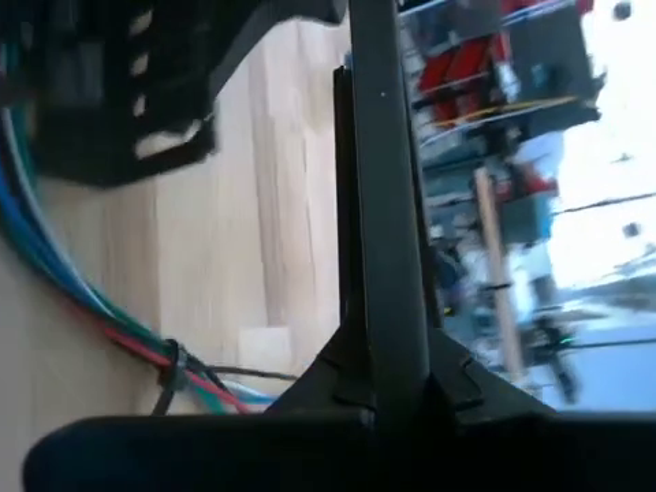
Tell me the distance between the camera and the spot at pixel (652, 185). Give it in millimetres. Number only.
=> 2558
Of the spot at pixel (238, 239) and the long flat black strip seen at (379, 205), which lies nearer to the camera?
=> long flat black strip seen at (379, 205)
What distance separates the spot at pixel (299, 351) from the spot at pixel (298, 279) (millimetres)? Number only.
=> 43
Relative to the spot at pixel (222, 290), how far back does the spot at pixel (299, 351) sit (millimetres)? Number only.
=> 51
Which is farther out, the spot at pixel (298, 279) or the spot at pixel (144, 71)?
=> spot at pixel (298, 279)
